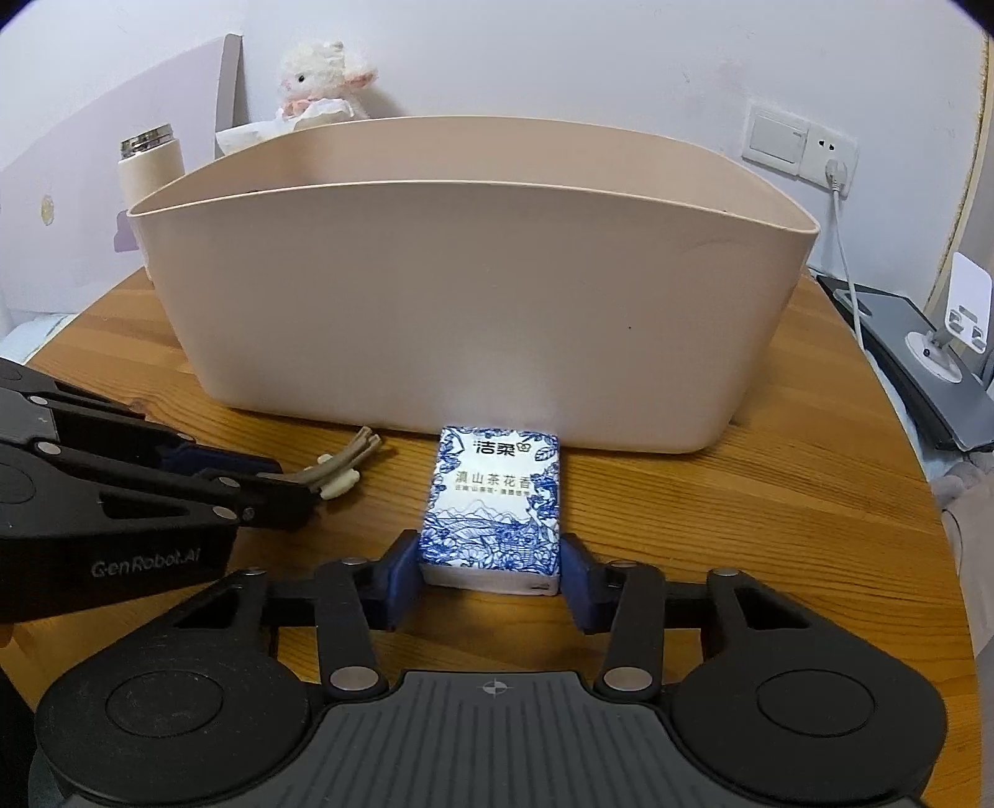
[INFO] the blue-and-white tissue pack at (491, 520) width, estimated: 0.041m
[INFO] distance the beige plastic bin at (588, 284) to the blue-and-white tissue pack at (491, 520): 0.079m
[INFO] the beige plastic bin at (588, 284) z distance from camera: 0.135m
